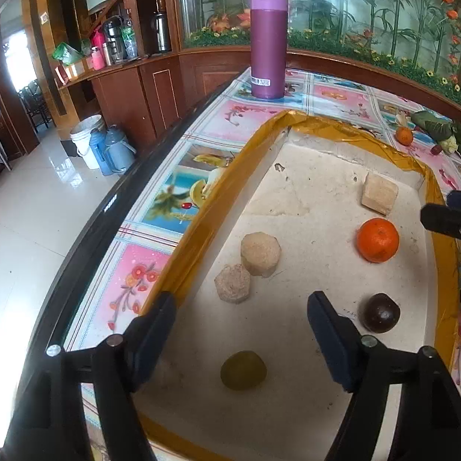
After releasing the purple flask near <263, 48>, which way in the camera image should the wrist move to get to the dark fruit near <381, 312>, right or left?
right
Sweeping upward from the bottom border of the picture, would the dark fruit near <381, 312> be reached before the purple flask?
yes
Which side of centre, left or right, is the only one the dark fruit near <381, 312> is absent from?
left
If the dark fruit near <381, 312> is ranked as less distant from the camera than the purple flask, is that ranking wrong or correct?
correct
